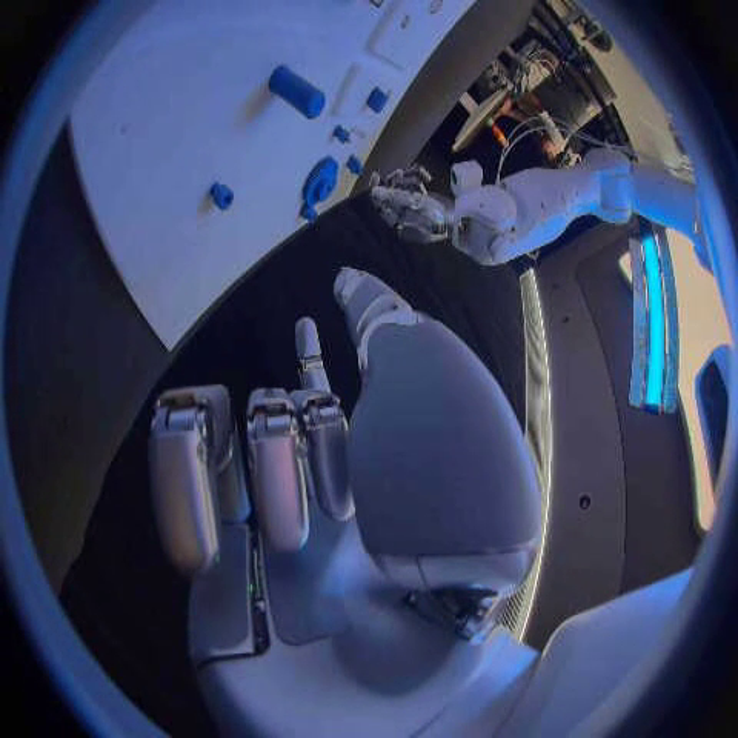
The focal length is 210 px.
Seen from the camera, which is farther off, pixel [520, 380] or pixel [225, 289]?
pixel [520, 380]
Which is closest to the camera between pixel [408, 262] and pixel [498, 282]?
pixel [408, 262]
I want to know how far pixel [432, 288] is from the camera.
roughly 1.05 m
